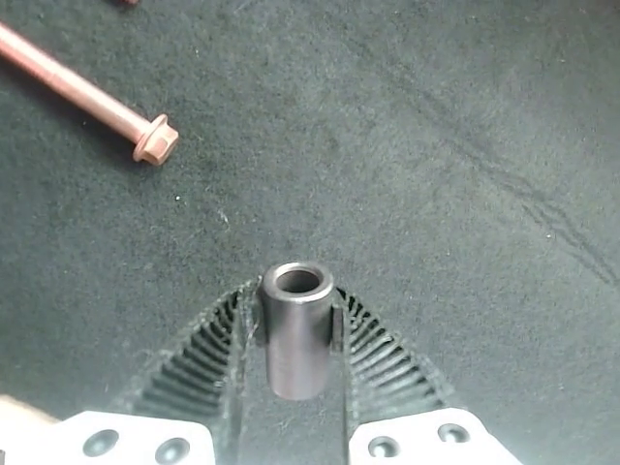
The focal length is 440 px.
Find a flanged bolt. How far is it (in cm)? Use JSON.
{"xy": [92, 103], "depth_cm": 16.6}
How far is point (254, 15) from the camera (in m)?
0.196
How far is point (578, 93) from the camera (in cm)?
28.1
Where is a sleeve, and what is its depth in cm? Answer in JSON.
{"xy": [295, 334], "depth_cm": 11.8}
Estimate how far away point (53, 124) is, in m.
0.168
